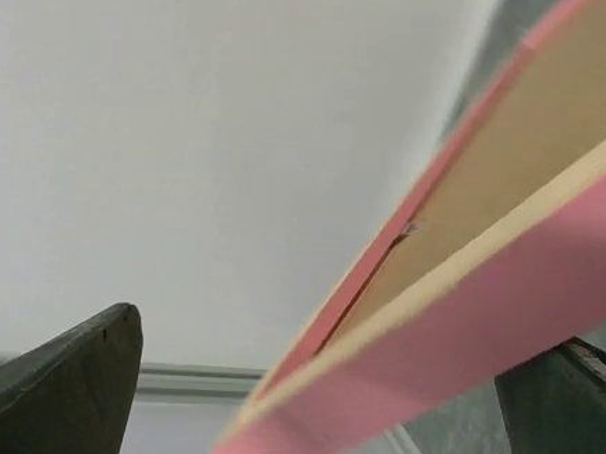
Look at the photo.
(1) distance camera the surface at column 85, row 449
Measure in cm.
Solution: 11.3cm.
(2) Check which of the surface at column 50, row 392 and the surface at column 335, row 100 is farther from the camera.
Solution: The surface at column 335, row 100.
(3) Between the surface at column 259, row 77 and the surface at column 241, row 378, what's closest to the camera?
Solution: The surface at column 259, row 77.
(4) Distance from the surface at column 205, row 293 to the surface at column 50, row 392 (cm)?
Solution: 53.9cm.
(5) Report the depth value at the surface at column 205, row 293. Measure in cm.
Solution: 63.3cm.
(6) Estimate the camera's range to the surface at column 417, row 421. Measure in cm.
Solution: 57.5cm.
